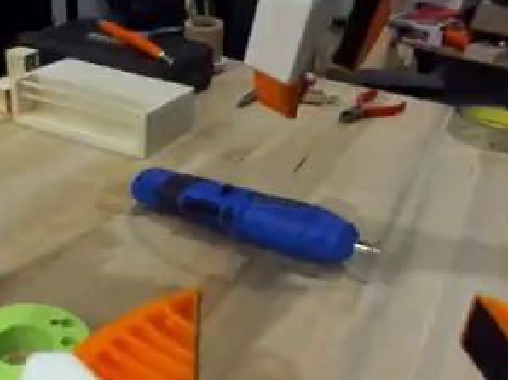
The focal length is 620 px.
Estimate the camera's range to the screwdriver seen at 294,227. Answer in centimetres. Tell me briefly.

The estimated depth of the screwdriver seen at 294,227 from the camera is 50.4 cm.

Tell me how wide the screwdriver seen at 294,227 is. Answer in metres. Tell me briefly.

To grasp the screwdriver seen at 294,227, the gripper must open about 0.042 m.

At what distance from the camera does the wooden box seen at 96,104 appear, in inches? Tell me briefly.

The distance from the camera to the wooden box seen at 96,104 is 27.1 in.

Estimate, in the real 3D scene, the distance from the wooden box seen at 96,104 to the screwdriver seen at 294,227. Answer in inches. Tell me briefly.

The wooden box seen at 96,104 and the screwdriver seen at 294,227 are 11.9 in apart.

